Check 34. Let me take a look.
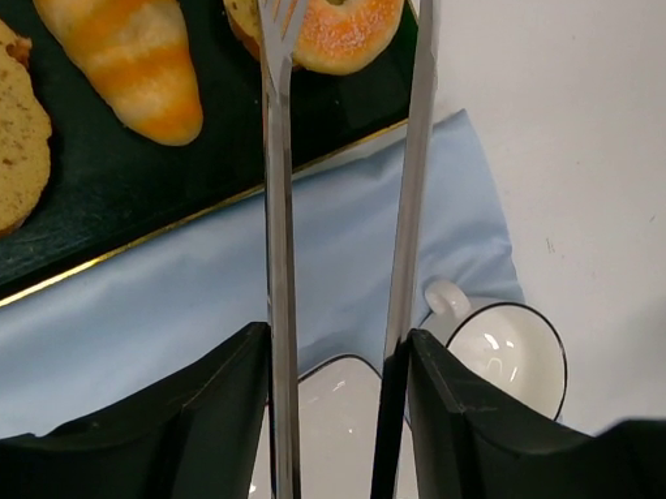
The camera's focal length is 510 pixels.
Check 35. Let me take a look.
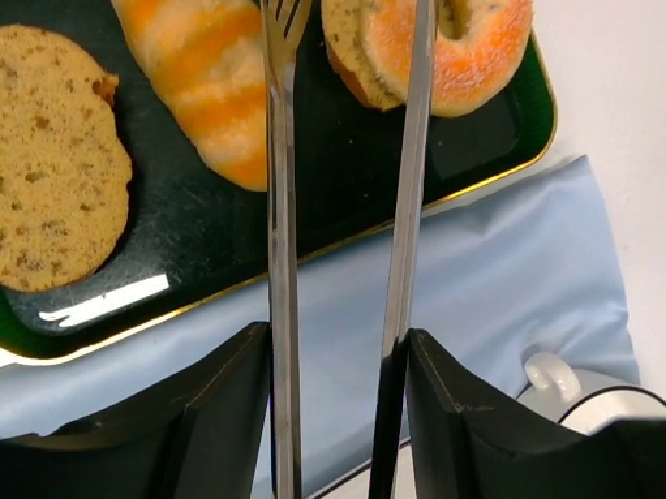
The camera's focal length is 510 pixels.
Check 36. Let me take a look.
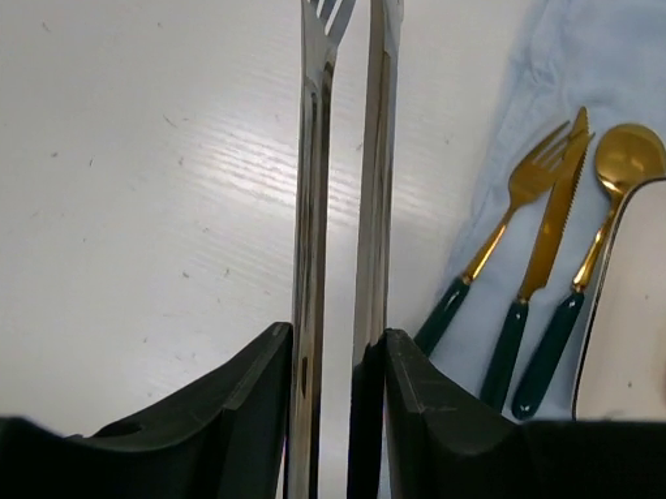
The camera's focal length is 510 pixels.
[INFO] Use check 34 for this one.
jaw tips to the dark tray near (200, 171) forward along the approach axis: 6 inches.
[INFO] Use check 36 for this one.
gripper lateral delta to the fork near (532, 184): Right 4 inches.
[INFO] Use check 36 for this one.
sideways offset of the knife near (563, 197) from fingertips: Right 5 inches.
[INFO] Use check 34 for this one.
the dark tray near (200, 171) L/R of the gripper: Left.
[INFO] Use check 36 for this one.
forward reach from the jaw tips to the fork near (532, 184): 6 inches.
